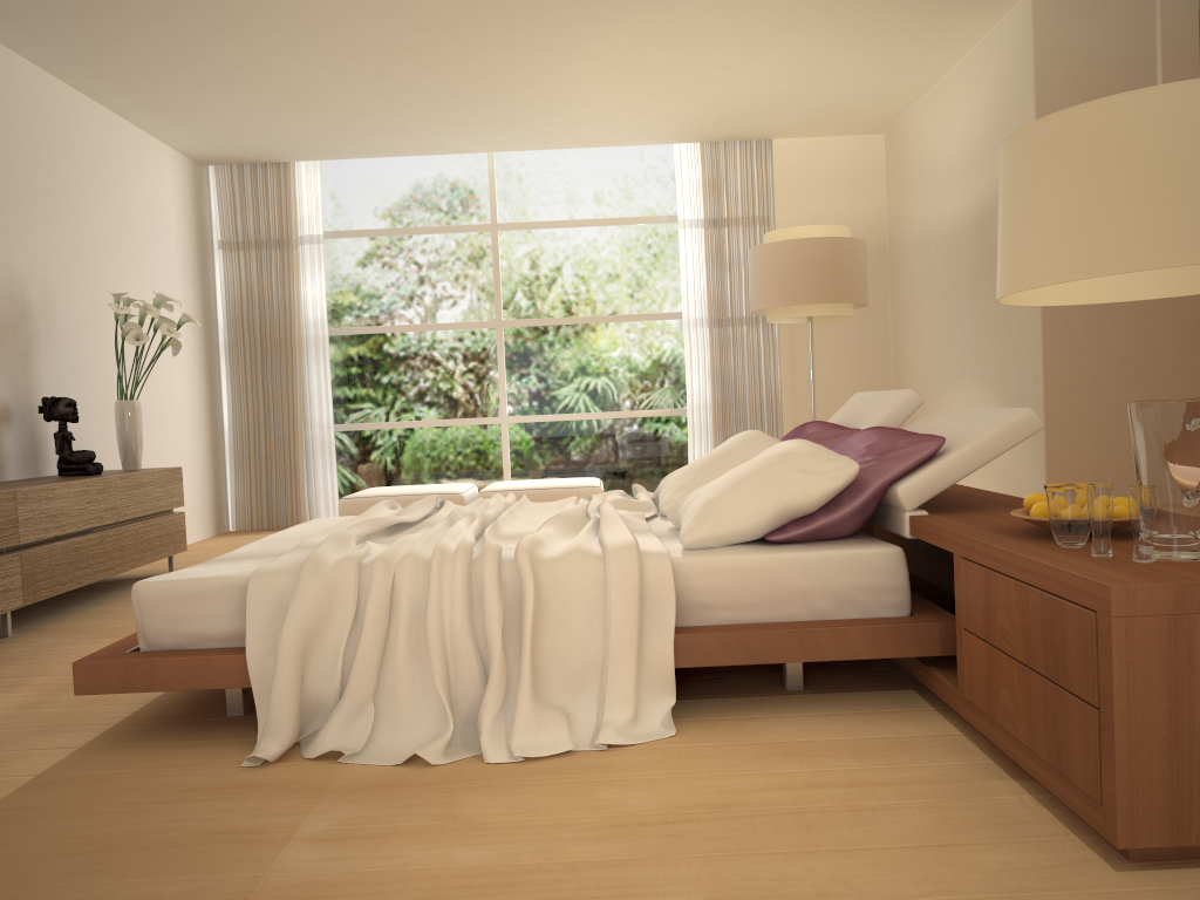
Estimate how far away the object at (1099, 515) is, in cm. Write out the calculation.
Edges: (1101, 483), (1101, 557)
Real span ≈ 15.8 cm
Apparent span = 557 - 483 = 74 px
Focal length ≈ 1040 px
Depth = focal length * real span / apparent span = 1040 * 15.8 / 74 = 222.1 cm
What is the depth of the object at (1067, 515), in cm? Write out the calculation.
Edges: (1066, 482), (1069, 548)
Real span ≈ 15.0 cm
Apparent span = sqrt((1069 - 1066)^2 + (548 - 482)^2) = 66 px
Depth = focal length * real span / apparent span = 1040 * 15.0 / 66 = 236.4 cm
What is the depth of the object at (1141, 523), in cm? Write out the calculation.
Edges: (1142, 485), (1142, 562)
Real span ≈ 15.9 cm
Apparent span = 562 - 485 = 77 px
Depth = focal length * real span / apparent span = 1040 * 15.9 / 77 = 214.8 cm
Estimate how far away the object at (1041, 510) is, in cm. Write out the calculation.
Edges: (1022, 505), (1128, 507)
Real span ≈ 26.3 cm
Apparent span = sqrt((1128 - 1022)^2 + (507 - 505)^2) = 106 px
Depth = focal length * real span / apparent span = 1040 * 26.3 / 106 = 258.0 cm
